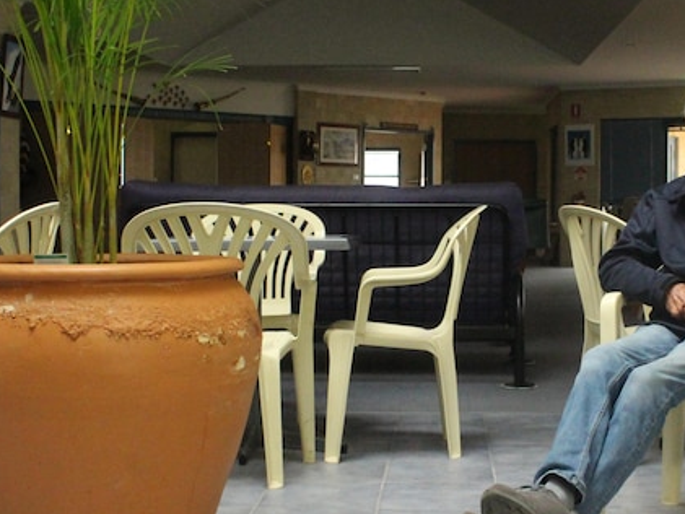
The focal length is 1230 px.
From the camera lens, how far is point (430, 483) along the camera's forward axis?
3.37 metres

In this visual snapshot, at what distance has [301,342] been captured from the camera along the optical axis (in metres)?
3.53

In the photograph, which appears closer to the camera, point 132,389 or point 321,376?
point 132,389

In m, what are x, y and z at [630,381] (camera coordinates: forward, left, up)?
(2.55, -0.60, -0.26)

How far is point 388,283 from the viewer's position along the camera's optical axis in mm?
3715

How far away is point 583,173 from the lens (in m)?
16.4

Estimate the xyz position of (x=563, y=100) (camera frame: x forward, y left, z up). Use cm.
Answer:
(1653, -299, 212)

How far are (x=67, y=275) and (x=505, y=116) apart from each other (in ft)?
58.3

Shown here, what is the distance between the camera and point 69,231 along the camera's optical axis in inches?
91.9

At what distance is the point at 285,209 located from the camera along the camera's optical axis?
411cm

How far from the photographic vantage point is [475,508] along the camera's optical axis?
307 centimetres

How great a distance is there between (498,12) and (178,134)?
16.6 ft

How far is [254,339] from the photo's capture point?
2305 mm

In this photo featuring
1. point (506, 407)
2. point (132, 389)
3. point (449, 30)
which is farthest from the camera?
point (449, 30)

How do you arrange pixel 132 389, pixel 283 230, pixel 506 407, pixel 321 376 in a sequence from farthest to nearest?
1. pixel 321 376
2. pixel 506 407
3. pixel 283 230
4. pixel 132 389

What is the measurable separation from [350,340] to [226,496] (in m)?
0.65

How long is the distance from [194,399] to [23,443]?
0.29 metres

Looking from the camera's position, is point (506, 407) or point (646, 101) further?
point (646, 101)

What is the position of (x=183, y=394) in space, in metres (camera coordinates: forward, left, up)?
(2.14, 0.27, -0.24)

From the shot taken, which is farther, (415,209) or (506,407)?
(415,209)

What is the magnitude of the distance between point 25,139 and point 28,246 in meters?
8.59

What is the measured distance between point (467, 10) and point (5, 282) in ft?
40.8

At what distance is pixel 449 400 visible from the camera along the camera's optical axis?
3742 millimetres
